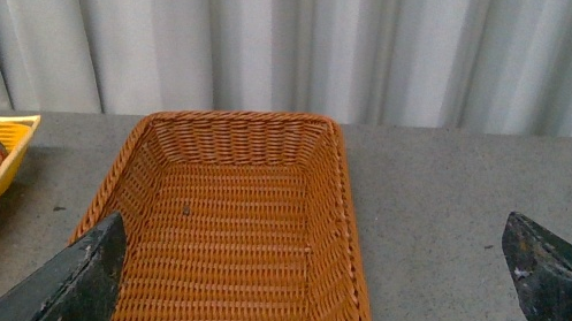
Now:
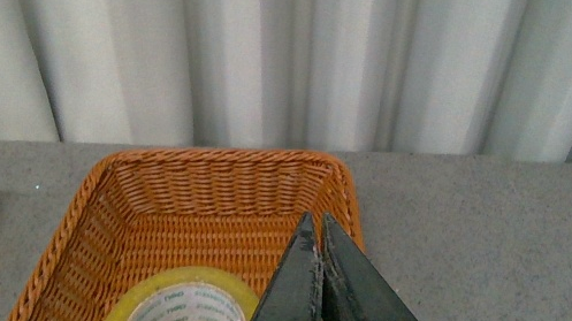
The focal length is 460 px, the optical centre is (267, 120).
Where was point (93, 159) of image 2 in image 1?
[132, 124]
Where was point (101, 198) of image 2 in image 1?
[144, 145]
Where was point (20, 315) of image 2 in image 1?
[93, 212]
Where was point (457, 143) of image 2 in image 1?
[433, 118]
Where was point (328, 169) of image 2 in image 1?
[324, 127]
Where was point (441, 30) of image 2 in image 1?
[418, 21]
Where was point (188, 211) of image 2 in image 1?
[211, 160]
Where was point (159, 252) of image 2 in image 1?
[189, 188]
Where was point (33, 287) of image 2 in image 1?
[101, 196]
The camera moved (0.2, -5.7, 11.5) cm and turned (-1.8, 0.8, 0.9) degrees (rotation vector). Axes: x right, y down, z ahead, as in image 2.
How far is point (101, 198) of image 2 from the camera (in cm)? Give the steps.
Same point in image 1: (144, 145)
Lens distortion: small
Corrected for the turn = (144, 145) rotated by (1.8, -0.8, -0.9) degrees = (138, 133)
Parallax in y = 133 - 198 = -65 px
Pixels from centre = 133 - 120 = 13 px
Depth = (focal length · move down - pixels from centre · move ahead) / parallax = (460 · (-5.7) - 13 · 11.5) / (-65) = (-2622 - 149.5) / (-65) = -2771.5 / (-65) = 42.6 cm
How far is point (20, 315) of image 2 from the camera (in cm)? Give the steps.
Same point in image 1: (93, 212)
Lens distortion: small
Corrected for the turn = (93, 212) rotated by (1.8, -0.8, -0.9) degrees = (88, 200)
Parallax in y = 200 - 315 = -115 px
Pixels from centre = 200 - 120 = 80 px
Depth = (focal length · move down - pixels from centre · move ahead) / parallax = (460 · (-5.7) - 80 · 11.5) / (-115) = (-2622 - 920) / (-115) = -3542 / (-115) = 30.8 cm
